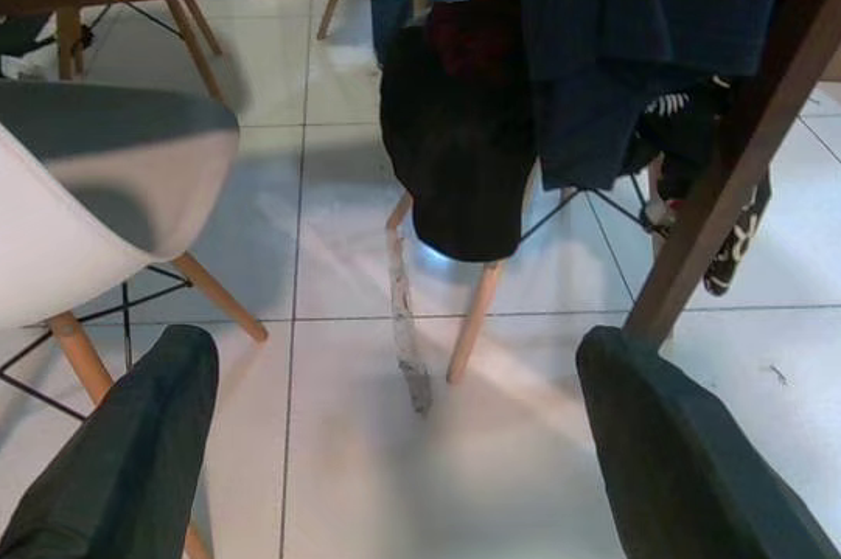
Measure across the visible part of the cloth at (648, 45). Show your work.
True size ≈ 14.4 cm
Edge pixels: (527, 45), (762, 45)
Size in pixels = 762 - 527 = 235 px
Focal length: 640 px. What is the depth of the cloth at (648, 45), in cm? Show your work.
Depth = focal length · true size / size in pixels = 640 · 14.4 / 235 = 39.2 cm
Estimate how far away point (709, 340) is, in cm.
94.7
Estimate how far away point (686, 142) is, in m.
0.605
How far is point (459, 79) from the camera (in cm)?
63.8
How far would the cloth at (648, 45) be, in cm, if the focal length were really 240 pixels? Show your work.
Depth = focal length · true size / size in pixels = 240 · 14.4 / 235 = 14.7 cm
